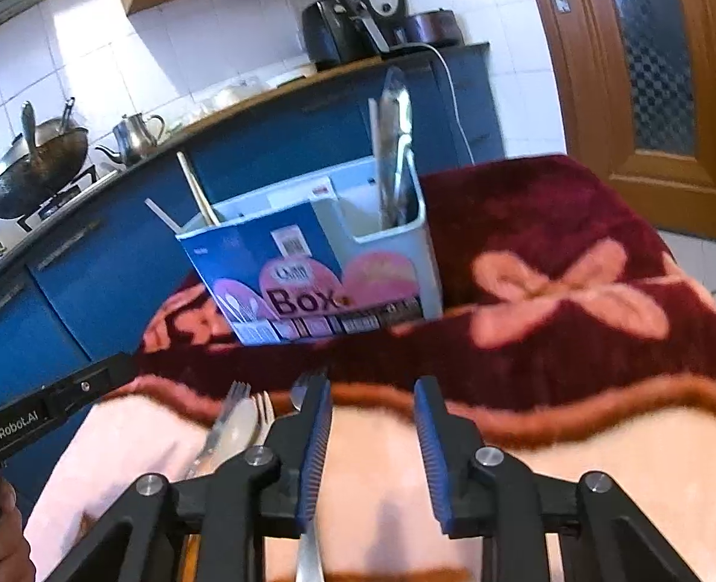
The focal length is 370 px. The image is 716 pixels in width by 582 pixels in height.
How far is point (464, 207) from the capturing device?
0.40m

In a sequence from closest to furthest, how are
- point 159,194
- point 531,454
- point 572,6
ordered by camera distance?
1. point 531,454
2. point 159,194
3. point 572,6

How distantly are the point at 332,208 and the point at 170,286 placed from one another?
1.881ft

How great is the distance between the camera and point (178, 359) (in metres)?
0.34

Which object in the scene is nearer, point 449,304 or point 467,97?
point 449,304

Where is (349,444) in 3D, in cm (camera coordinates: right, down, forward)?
(-0.5, 8.8, 20.0)

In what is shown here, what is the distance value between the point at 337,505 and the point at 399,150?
233 mm

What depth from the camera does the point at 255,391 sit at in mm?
260

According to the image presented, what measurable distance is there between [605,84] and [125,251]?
151.7 centimetres

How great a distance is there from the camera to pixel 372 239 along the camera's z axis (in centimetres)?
23.9

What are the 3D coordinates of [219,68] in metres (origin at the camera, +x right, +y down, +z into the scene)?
(-0.491, -0.775, 1.056)

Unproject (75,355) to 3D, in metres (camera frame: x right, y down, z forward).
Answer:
(-0.546, 0.122, 0.551)

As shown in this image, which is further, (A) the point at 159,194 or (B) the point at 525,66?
(B) the point at 525,66

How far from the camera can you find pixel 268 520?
0.215 ft

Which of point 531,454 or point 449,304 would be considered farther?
point 449,304

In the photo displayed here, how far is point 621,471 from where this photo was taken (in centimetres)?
12.6

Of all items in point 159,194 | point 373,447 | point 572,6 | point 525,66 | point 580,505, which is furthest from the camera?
point 525,66

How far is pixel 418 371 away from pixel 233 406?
133mm

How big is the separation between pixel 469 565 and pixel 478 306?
0.20m

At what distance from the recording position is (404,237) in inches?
9.40

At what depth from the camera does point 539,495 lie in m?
0.06

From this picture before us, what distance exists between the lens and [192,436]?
243mm

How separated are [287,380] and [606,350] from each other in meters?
0.22
